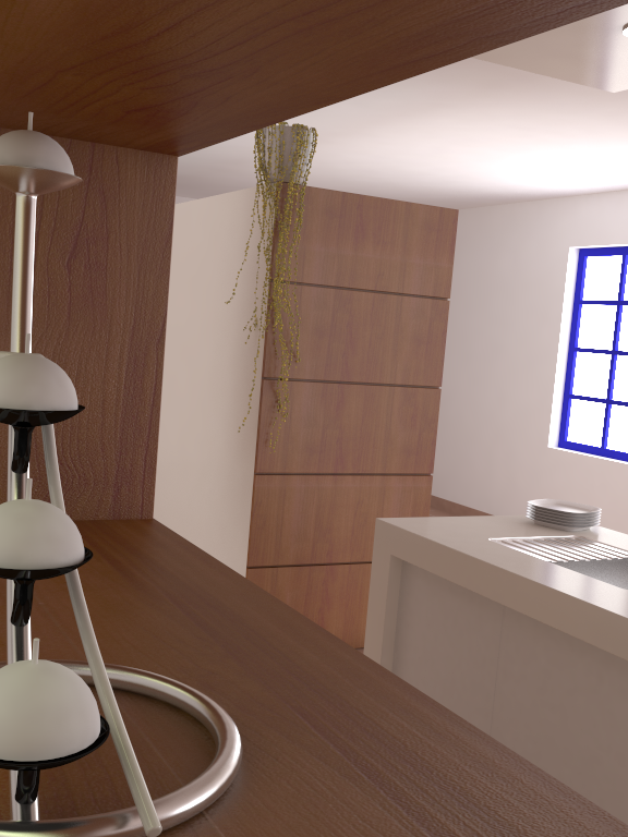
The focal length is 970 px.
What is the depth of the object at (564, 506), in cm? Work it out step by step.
Edge pixels: (527, 509), (601, 508)
Actual span: about 26.2 cm
Apparent span = sqrt((601 - 527)^2 + (509 - 508)^2) = 74 px
Distance from the camera = focal length * actual span / apparent span = 970 * 26.2 / 74 = 343.4 cm
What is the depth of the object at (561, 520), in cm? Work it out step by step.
Edge pixels: (527, 517), (600, 514)
Actual span: about 25.7 cm
Apparent span = sqrt((600 - 527)^2 + (517 - 514)^2) = 73 px
Distance from the camera = focal length * actual span / apparent span = 970 * 25.7 / 73 = 341.5 cm
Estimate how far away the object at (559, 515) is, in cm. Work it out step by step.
Edge pixels: (526, 513), (600, 518)
Actual span: about 26.1 cm
Apparent span = sqrt((600 - 526)^2 + (518 - 513)^2) = 74 px
Distance from the camera = focal length * actual span / apparent span = 970 * 26.1 / 74 = 342.1 cm
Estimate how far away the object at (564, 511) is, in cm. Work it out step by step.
Edge pixels: (526, 510), (601, 512)
Actual span: about 26.3 cm
Apparent span = sqrt((601 - 526)^2 + (512 - 510)^2) = 75 px
Distance from the camera = focal length * actual span / apparent span = 970 * 26.3 / 75 = 340.1 cm
